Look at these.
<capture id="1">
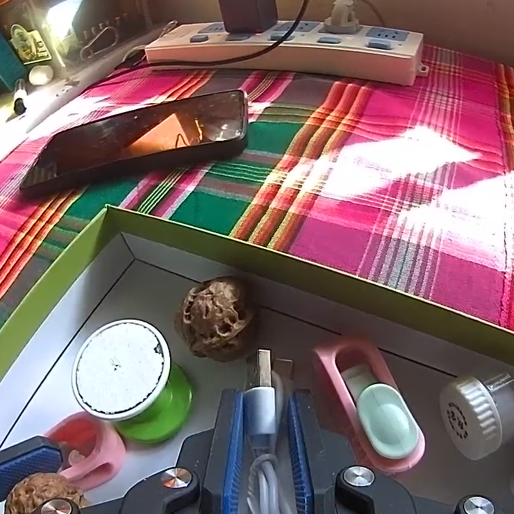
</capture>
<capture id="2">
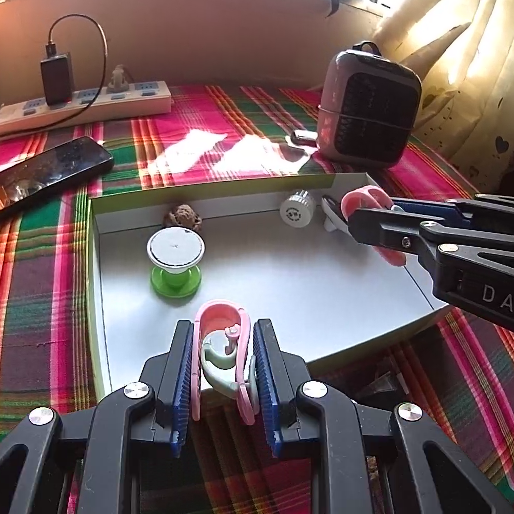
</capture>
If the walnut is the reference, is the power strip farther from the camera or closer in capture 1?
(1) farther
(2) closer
1
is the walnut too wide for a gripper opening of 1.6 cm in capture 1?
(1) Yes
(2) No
1
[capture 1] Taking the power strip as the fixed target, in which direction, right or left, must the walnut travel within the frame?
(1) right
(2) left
1
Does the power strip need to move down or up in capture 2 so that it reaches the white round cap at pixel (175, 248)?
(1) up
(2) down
2
